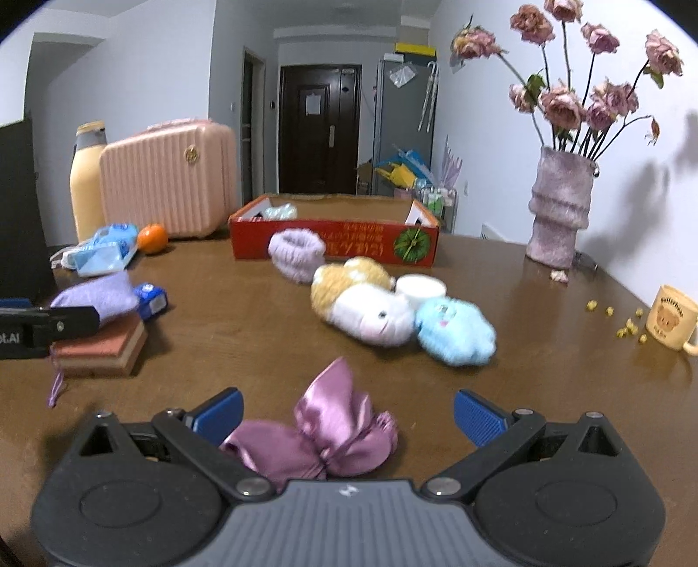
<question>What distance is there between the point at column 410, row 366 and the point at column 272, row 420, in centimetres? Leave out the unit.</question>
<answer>13.6</answer>
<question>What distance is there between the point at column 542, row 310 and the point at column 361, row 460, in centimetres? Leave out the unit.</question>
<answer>35.9</answer>
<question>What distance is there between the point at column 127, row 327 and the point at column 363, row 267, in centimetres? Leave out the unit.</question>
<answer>26.0</answer>
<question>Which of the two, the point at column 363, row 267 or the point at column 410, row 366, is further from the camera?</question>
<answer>point at column 363, row 267</answer>
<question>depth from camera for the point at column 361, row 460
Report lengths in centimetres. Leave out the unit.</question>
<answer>17.9</answer>
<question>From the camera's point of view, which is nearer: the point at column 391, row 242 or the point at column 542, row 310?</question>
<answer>point at column 542, row 310</answer>
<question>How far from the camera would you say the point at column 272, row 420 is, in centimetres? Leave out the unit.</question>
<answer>23.2</answer>
